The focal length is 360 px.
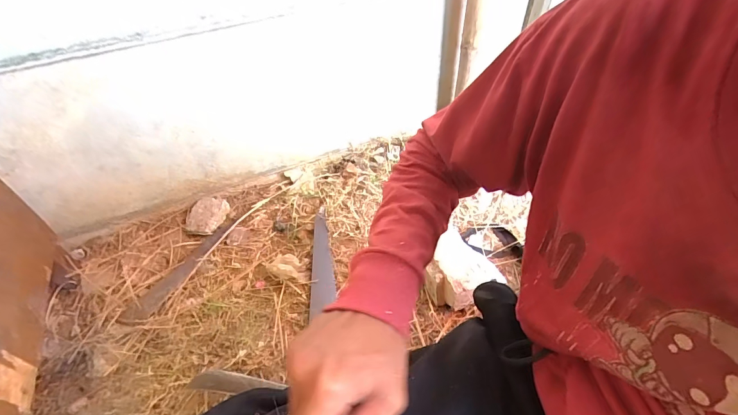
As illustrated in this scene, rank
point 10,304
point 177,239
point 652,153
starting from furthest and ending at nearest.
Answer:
point 177,239 → point 10,304 → point 652,153

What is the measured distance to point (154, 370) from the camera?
2.298 feet

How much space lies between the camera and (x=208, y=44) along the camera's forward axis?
0.77m

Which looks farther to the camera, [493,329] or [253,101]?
[253,101]

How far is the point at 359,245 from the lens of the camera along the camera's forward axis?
2.915ft

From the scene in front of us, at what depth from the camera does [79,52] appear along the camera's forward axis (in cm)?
66.6

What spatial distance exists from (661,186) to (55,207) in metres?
1.09

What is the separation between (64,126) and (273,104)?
43.1 cm

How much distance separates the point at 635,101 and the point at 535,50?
75 millimetres

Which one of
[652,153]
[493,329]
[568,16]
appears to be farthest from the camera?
[493,329]

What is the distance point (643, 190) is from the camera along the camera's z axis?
0.21 m

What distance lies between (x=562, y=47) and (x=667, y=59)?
0.194ft

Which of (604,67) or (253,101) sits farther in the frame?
(253,101)

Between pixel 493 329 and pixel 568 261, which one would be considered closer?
pixel 568 261

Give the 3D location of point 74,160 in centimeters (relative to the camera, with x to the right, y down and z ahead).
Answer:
(-64.1, -10.1, 78.9)

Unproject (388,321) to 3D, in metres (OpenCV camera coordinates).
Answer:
(0.014, 0.084, 0.266)

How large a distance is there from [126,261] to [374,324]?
84.6 centimetres

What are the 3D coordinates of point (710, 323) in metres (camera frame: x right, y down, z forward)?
(0.185, 0.063, 0.196)

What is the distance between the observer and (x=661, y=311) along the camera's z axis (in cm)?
22.0

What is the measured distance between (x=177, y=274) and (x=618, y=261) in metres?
0.88

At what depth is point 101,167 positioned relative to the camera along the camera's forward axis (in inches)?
32.47

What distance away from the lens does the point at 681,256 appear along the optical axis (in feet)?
0.65

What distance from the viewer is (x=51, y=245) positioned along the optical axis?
0.79 metres
